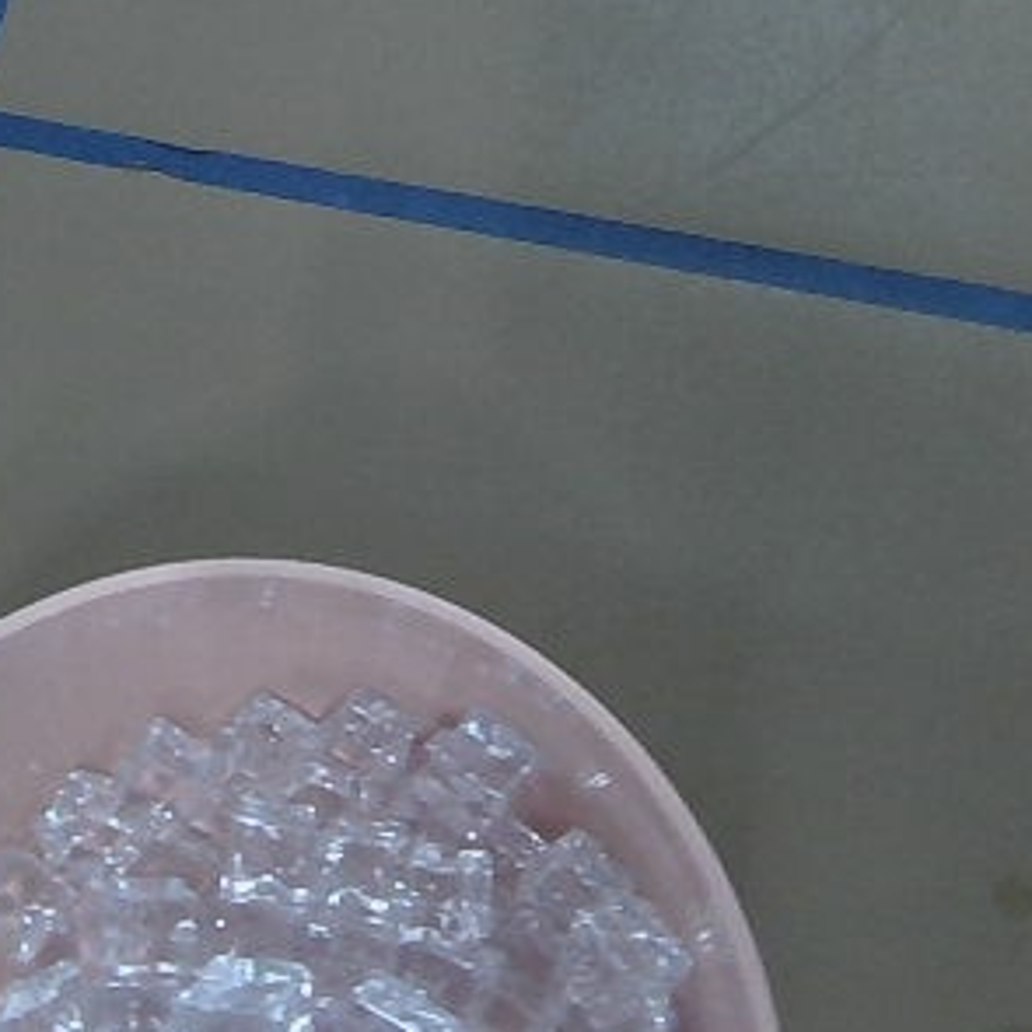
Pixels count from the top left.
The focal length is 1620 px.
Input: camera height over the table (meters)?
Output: 0.41
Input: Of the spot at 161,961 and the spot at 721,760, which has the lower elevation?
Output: spot at 721,760
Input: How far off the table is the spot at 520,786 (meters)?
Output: 0.04
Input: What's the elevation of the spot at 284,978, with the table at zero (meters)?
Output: 0.05
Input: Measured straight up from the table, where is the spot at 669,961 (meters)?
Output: 0.06
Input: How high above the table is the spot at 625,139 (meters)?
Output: 0.00
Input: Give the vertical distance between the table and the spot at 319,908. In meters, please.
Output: 0.04
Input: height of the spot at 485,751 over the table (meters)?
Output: 0.04
